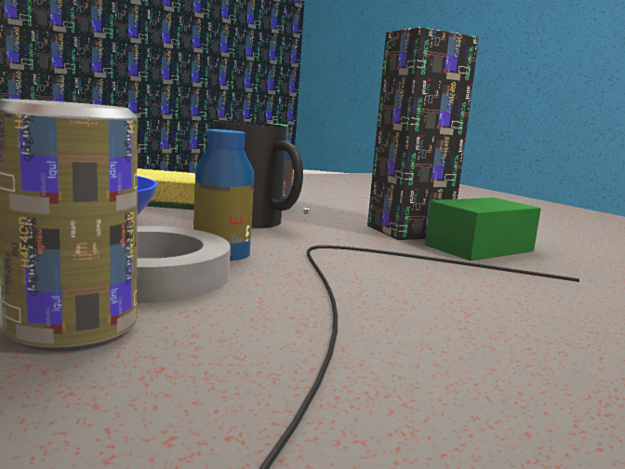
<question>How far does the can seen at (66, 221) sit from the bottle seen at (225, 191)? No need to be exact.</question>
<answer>19 centimetres</answer>
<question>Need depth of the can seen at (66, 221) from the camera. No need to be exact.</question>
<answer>27 centimetres</answer>
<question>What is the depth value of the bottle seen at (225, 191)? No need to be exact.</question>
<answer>45 centimetres</answer>
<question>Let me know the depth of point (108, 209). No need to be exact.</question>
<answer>29 centimetres</answer>
